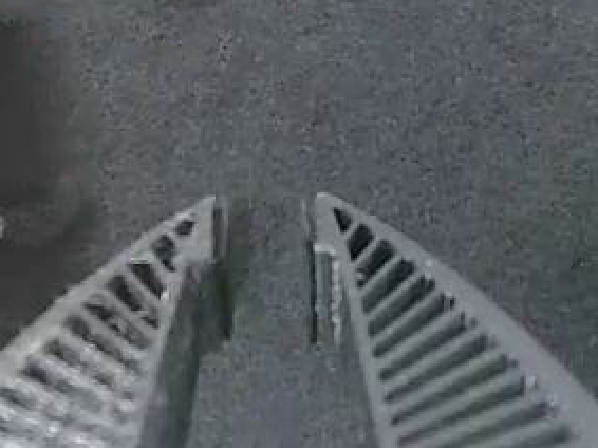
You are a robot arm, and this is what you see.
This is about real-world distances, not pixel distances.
How much is the distance from the spot at (119, 7) to the spot at (64, 191)? No need to be exact.
~0.06 metres
I want to know how far the spot at (119, 7) is from the camera. No need to be exact.
~0.26 metres
Tell me if the spot at (514, 68) is beyond 0.4 metres from the camera. Reply YES or NO.
NO
Work out how far the spot at (592, 208) is from the spot at (402, 423). No need to be exact.
~0.12 metres
Work out how far the spot at (64, 191) is from the camera's viewpoint. No need to be exact.
~0.23 metres
Is the spot at (592, 208) farther from the camera than the spot at (51, 60), or is it the other way around?
the spot at (51, 60)
ok so the spot at (125, 222) and the spot at (402, 423), which one is further away from the camera in this shot
the spot at (125, 222)
